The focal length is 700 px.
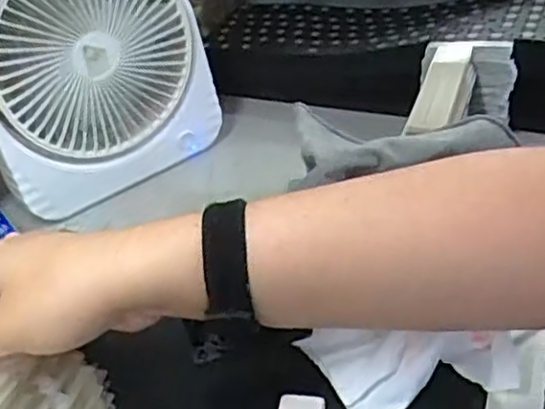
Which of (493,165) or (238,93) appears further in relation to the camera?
(238,93)

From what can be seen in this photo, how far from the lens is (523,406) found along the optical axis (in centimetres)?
38.8

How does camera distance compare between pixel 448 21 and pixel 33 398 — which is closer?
pixel 33 398

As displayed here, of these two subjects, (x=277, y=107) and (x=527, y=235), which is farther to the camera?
(x=277, y=107)

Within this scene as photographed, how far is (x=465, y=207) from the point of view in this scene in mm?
324

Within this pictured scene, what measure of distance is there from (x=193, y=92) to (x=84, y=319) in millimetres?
321

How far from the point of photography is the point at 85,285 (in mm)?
341

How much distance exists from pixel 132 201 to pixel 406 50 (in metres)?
0.278

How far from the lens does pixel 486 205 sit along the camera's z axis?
1.057ft

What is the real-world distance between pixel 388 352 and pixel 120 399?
16.7cm

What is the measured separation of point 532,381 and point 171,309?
20.6cm

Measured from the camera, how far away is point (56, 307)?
34.4cm

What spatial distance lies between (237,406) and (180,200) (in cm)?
23.3

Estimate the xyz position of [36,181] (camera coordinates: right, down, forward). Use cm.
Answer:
(-19.3, -1.9, 57.3)

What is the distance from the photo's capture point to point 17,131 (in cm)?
54.7

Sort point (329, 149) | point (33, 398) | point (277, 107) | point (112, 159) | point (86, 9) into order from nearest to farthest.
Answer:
point (33, 398) → point (329, 149) → point (86, 9) → point (112, 159) → point (277, 107)

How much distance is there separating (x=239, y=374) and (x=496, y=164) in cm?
21.5

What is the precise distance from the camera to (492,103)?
0.592 meters

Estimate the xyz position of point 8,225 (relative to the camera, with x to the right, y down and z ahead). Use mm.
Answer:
(-219, 17, 581)

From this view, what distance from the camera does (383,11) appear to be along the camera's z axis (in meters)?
0.735

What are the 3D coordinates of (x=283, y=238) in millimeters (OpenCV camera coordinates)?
(5, 16, 332)

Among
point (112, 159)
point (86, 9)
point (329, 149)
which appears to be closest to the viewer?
point (329, 149)

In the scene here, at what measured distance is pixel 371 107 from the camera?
0.673 metres
